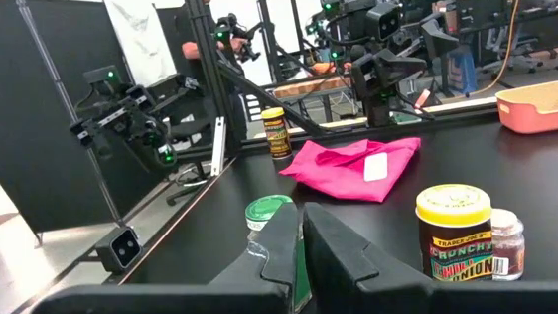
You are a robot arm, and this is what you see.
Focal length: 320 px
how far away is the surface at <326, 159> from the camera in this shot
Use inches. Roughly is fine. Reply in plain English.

I'd say 21 inches.

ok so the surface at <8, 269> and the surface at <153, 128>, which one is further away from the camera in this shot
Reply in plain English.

The surface at <8, 269> is the farther one.

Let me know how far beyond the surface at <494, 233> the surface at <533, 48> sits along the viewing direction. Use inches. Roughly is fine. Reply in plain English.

It's 133 inches farther away.

